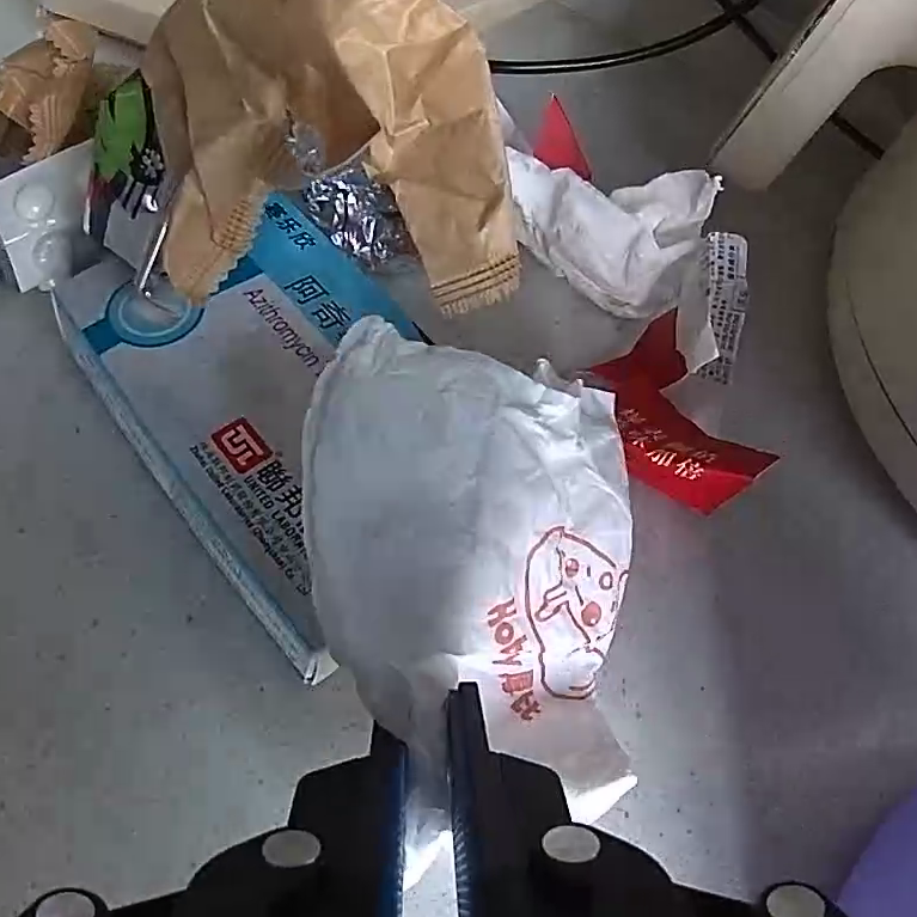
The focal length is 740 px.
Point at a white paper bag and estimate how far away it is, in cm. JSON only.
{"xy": [468, 491], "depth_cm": 11.6}
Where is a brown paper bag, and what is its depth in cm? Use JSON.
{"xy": [315, 28], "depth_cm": 9.6}
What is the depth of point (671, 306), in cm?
18.3
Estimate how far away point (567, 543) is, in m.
0.12
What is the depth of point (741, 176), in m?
0.23
